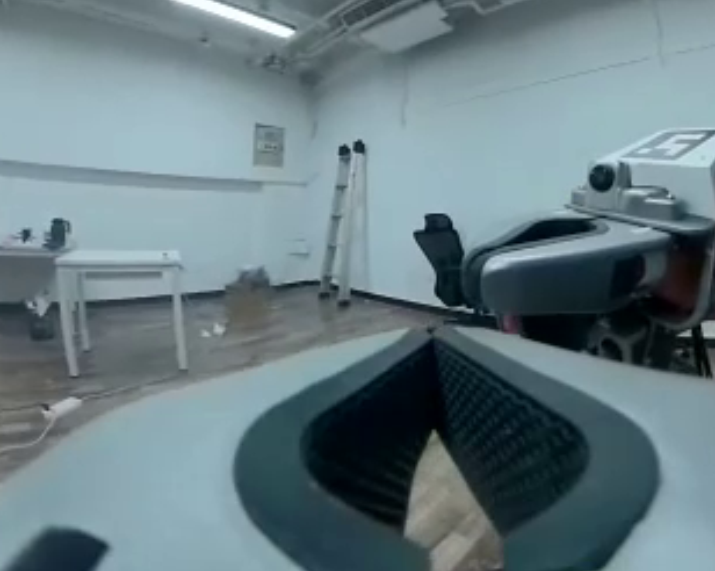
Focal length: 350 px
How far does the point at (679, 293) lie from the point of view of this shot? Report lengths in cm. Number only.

14.1

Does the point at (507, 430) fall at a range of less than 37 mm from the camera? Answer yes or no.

no

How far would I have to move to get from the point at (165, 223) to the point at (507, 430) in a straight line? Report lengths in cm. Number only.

481.7

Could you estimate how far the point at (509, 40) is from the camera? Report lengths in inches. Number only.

95.6

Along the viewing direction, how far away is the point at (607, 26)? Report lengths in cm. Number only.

176.1

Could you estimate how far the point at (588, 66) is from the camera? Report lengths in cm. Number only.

198.5

